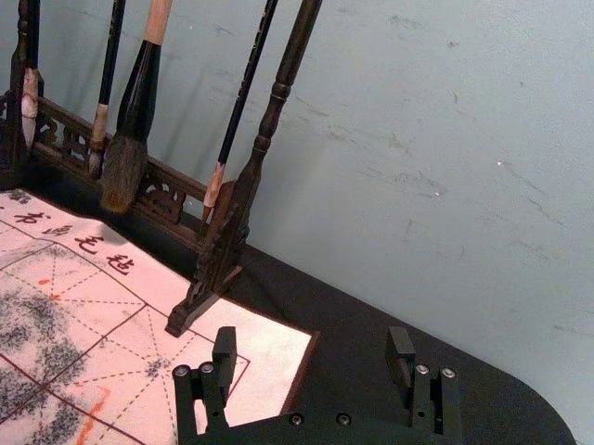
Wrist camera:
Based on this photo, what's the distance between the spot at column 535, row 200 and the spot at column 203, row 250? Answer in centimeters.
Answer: Around 31.4 cm, point to point.
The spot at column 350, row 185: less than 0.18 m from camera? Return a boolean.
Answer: false
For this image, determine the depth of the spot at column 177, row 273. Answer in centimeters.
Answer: Looks like 35.4 cm.
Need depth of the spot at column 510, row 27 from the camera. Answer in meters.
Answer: Somewhere near 0.313 m.
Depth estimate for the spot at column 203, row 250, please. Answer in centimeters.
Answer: Around 29.7 cm.
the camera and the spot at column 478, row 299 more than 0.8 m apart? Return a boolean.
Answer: false
